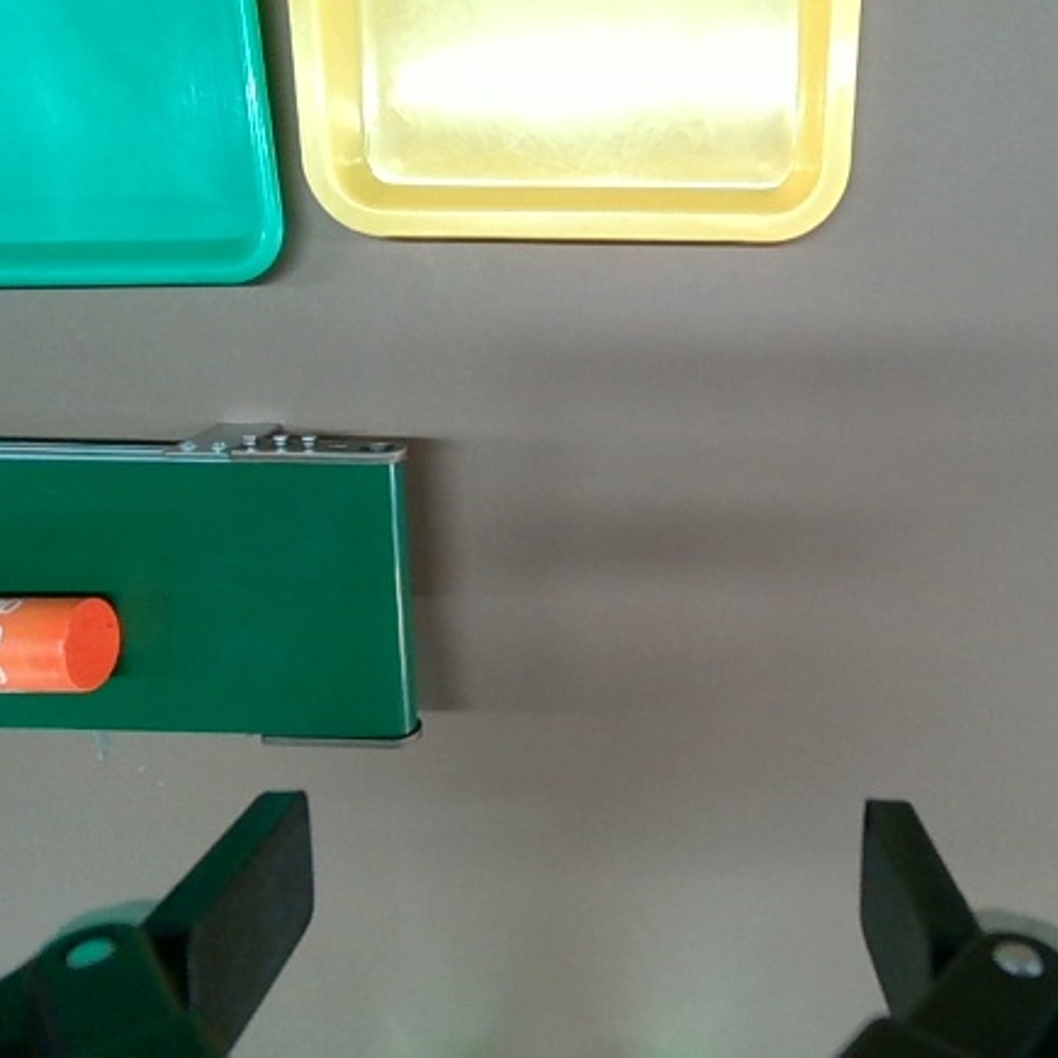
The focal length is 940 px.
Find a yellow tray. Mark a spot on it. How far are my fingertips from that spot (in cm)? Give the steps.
Where the fingertips would meet: pixel (595, 820), depth ≈ 16.4 cm
Yellow tray: pixel (531, 62), depth ≈ 46.3 cm
Ahead = object depth − fingertip depth = 46.3 − 16.4 = 29.9 cm
Right of the fingertips ≈ -5.2 cm
Down from the fingertips ≈ -26.5 cm
Straight-line distance = √(ahead² + right² + down²) = √(29.9² + (-5.2)² + (-26.5)²) = 40.3 cm
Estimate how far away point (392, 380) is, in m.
0.510
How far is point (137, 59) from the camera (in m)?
0.463
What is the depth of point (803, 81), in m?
0.461
